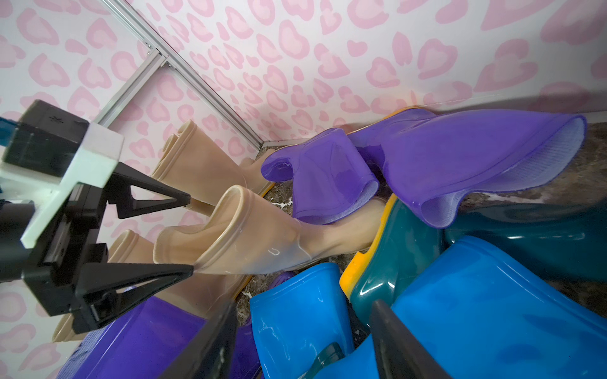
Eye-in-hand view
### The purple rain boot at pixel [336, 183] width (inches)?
6.0 inches

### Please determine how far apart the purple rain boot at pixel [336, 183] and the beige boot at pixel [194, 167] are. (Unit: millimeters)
324 millimeters

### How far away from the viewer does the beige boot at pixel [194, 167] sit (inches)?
19.1 inches

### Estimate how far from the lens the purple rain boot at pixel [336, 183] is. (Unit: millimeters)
385 millimeters

